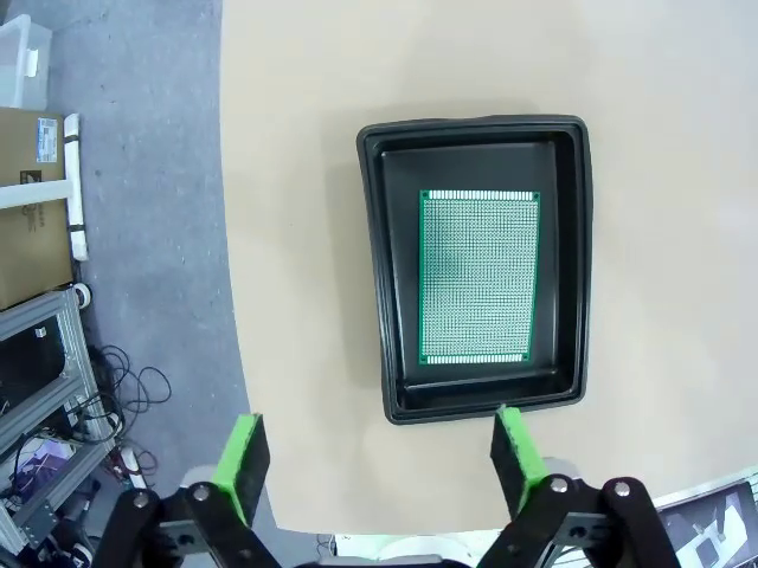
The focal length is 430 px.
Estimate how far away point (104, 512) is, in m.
1.490
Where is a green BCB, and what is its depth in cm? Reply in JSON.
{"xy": [480, 275], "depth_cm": 27.7}
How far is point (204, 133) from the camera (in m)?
1.074
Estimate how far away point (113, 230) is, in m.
1.159
